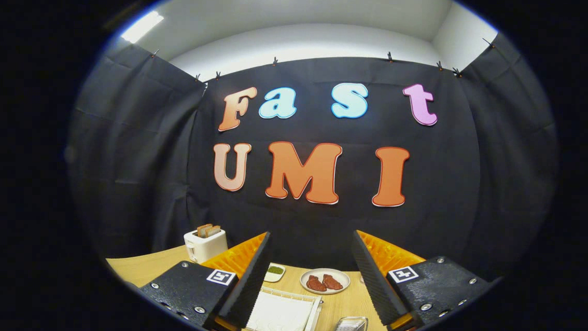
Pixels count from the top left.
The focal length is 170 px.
Q1. what is distance of the white toaster at (205, 244) to the camera
Report lengths in m.
A1. 0.536 m

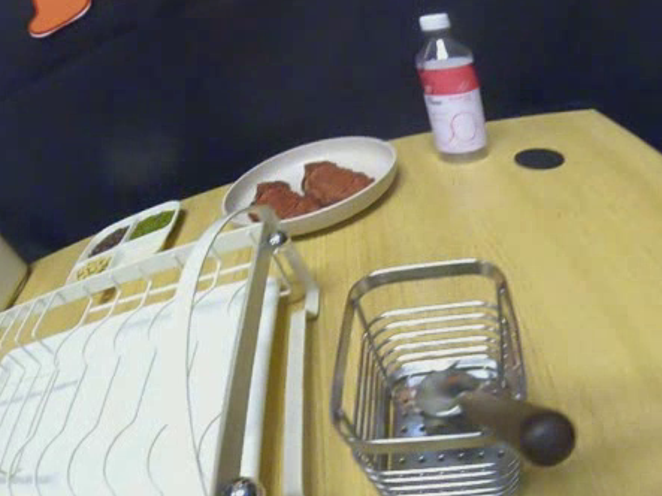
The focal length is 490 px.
Q2. what is distance of the bottle at (450, 90) to the camera
Report lengths in m.
A2. 0.462 m

